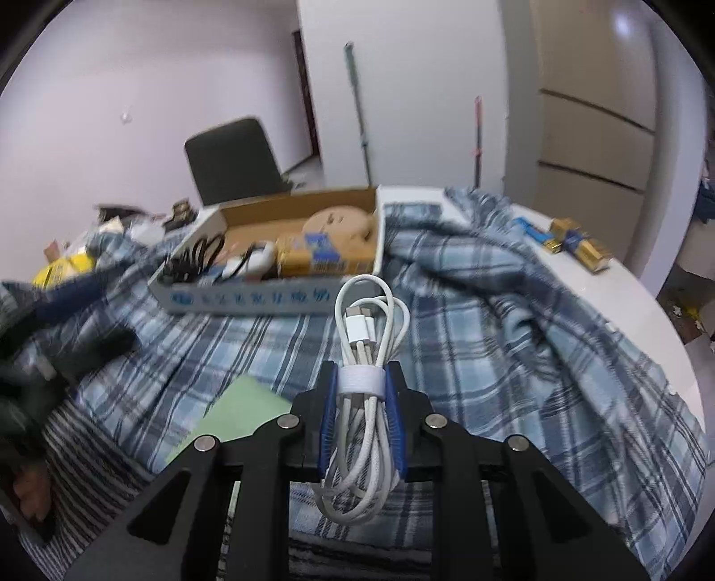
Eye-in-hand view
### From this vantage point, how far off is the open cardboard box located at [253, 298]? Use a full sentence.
The z-distance from the camera to the open cardboard box located at [253, 298] is 22.0cm.

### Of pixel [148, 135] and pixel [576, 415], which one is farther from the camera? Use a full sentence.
Comparing pixel [576, 415] with pixel [148, 135], the object at greater depth is pixel [148, 135].

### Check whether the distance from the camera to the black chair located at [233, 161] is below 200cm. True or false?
True

